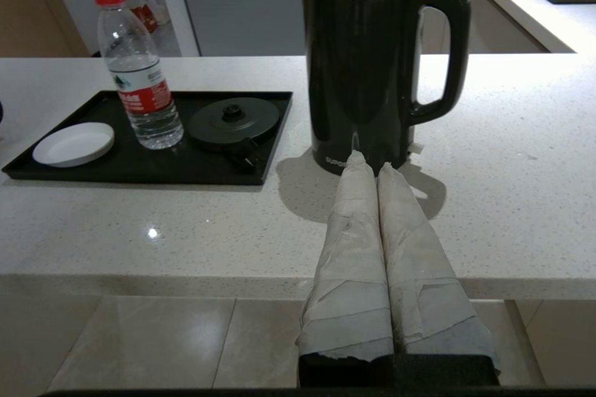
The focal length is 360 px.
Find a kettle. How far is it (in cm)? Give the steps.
Pixel: (365, 79)
Endpoints: (308, 87), (462, 87)
Apparent span = 462 - 308 = 154 px
Actual span ≈ 17.4 cm
Distance = focal length * actual span / apparent span = 360 * 17.4 / 154 = 40.7 cm
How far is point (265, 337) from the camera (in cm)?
118.4
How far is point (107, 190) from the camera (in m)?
0.460
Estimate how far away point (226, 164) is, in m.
0.491
